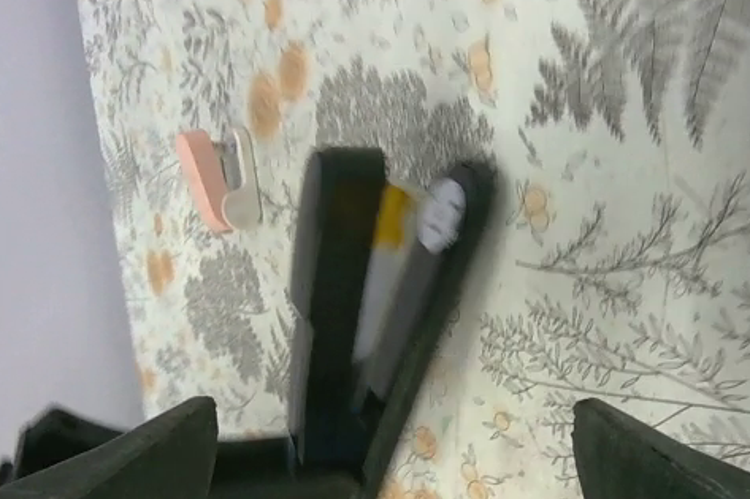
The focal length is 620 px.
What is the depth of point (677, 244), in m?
0.19
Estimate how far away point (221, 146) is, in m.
0.39
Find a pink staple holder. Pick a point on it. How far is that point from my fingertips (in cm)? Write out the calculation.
Where the fingertips would meet: at (394, 415), depth ≈ 14.9 cm
Pink staple holder: at (227, 208), depth ≈ 38.4 cm
Ahead = object depth - fingertip depth = 38.4 - 14.9 = 23.5 cm
Right of the fingertips ≈ -10.4 cm
Down from the fingertips ≈ -9.9 cm
Distance = √(ahead² + right² + down²) = √(23.5² + (-10.4)² + (-9.9)²) = 27.5 cm
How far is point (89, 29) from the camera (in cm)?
61.3
